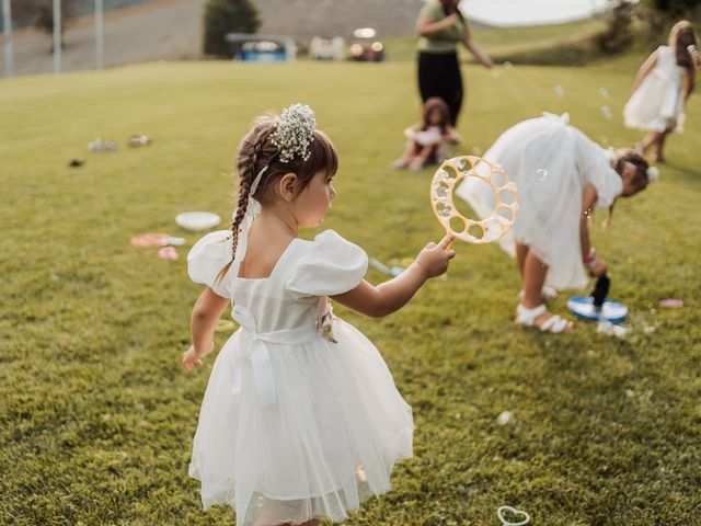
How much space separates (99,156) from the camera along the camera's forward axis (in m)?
8.87

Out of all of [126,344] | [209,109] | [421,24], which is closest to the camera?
[126,344]

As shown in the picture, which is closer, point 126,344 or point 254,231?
point 254,231

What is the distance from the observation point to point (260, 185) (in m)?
2.03

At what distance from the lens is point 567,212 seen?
386 centimetres

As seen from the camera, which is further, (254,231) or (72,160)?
(72,160)

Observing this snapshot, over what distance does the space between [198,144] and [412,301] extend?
21.7 feet

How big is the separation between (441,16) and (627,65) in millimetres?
2416

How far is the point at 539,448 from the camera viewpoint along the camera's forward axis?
3.05 m

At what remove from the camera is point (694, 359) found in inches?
151

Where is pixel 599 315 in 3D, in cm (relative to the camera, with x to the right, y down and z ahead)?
(167, 35, 428)

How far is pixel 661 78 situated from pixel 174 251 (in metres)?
6.28

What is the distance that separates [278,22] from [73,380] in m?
56.5

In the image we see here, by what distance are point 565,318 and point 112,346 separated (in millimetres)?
2945

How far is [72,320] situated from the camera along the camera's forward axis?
4055 millimetres

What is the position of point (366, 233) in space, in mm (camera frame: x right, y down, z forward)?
(146, -266, 5855)

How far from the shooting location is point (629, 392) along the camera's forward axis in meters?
3.47

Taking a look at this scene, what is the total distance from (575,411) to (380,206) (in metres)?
3.77

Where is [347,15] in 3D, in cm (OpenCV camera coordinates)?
(-26, -2355, 6084)

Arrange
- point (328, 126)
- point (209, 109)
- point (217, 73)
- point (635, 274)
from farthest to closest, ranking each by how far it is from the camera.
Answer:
1. point (217, 73)
2. point (209, 109)
3. point (328, 126)
4. point (635, 274)

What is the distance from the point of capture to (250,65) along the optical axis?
31.1m

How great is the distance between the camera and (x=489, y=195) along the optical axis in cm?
410

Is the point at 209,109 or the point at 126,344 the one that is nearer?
the point at 126,344
